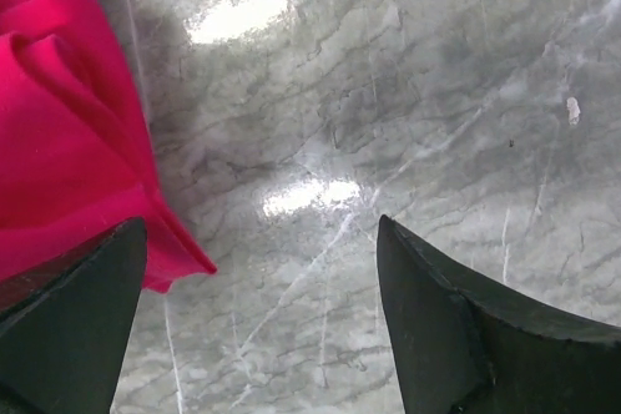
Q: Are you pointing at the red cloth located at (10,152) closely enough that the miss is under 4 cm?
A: No.
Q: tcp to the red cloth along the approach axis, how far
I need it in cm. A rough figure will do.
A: 3 cm.
